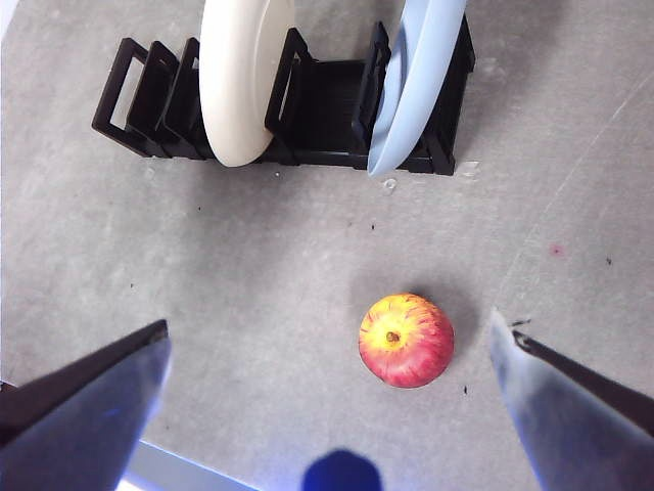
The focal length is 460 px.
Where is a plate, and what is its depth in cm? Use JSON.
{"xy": [243, 31], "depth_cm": 33.5}
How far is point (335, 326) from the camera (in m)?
0.431
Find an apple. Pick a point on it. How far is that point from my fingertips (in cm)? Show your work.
Where the fingertips would meet: pixel (334, 333), depth ≈ 13.4 cm
Apple: pixel (405, 332), depth ≈ 34.1 cm
Forward = object depth - fingertip depth = 34.1 - 13.4 = 20.7 cm
Right of the fingertips ≈ 5.2 cm
Down from the fingertips ≈ 4.0 cm
Straight-line distance = √(forward² + right² + down²) = √(20.7² + 5.2² + 4.0²) = 21.7 cm
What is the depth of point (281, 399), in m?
0.086
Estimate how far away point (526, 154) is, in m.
0.401
